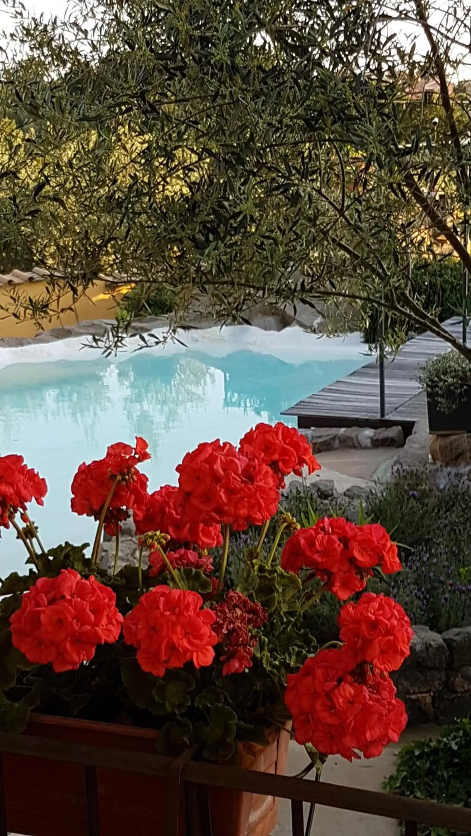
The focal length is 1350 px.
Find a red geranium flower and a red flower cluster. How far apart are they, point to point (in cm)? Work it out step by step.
Red geranium flower: pixel (343, 706), depth ≈ 121.3 cm
Red flower cluster: pixel (340, 553), depth ≈ 135.3 cm
Gap in the image plane ≈ 12.4 cm
Depth gap = 135.3 − 121.3 = 14.0 cm
Distance = √(gap in the image plane² + depth gap²) = √(12.4² + 14.0²) = 18.7 cm
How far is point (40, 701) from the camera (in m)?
1.35
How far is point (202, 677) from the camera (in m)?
1.34
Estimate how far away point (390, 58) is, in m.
1.44
